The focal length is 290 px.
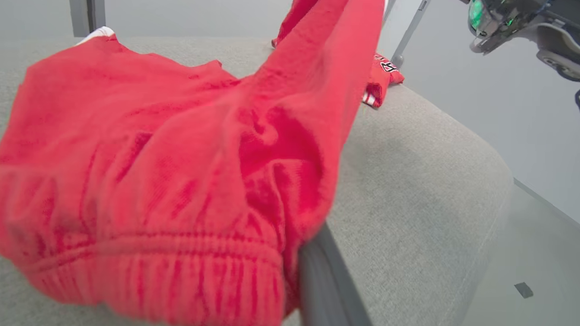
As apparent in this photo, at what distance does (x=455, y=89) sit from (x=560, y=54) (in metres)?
0.996

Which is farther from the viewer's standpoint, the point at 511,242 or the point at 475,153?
the point at 511,242

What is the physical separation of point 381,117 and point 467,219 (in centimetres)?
16.8

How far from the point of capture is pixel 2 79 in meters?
0.242

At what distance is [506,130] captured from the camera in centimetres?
100.2

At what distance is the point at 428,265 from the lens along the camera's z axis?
0.838 feet

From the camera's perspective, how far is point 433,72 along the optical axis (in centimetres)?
111.0

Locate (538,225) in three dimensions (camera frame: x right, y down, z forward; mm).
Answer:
(795, 201, 924)

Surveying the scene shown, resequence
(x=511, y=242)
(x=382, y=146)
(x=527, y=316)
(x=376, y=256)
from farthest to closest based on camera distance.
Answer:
(x=511, y=242) > (x=527, y=316) > (x=382, y=146) > (x=376, y=256)

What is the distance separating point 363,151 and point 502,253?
71.8 centimetres

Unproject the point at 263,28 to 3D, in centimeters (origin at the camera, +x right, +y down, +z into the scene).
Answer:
(-8.0, -40.8, 87.6)

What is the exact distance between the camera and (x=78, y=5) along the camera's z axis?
551 mm

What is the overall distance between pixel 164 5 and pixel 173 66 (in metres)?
0.469

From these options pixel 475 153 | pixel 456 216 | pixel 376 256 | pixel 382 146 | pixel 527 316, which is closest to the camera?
pixel 376 256

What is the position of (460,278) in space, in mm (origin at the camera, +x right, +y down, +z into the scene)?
(156, 106, 267)

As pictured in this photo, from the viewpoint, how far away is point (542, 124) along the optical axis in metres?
0.926

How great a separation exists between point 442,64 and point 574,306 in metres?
0.838

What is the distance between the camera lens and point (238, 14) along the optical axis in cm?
79.4

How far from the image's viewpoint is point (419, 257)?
0.256 meters

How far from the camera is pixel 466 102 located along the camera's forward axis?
106.0 cm

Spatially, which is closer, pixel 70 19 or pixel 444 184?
pixel 444 184

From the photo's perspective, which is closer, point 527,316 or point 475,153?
point 475,153

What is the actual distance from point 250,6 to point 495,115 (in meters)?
0.893
